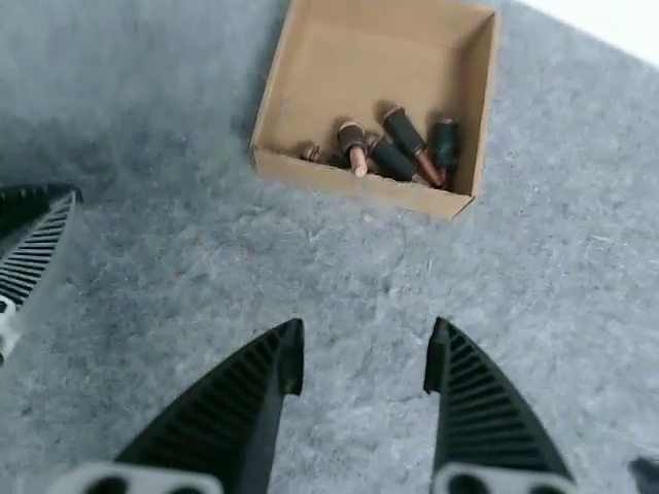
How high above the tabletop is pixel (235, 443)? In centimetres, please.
~23.1 cm.
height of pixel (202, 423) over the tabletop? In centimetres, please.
~22.8 cm.
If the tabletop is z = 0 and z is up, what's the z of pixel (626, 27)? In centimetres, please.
~1.9 cm.
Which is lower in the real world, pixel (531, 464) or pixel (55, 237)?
Pixel (55, 237).
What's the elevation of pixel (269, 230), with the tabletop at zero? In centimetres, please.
~0.0 cm.
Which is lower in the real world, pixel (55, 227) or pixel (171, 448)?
Pixel (55, 227).
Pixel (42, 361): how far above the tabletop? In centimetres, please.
~0.0 cm.
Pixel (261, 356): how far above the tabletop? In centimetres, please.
~20.9 cm.
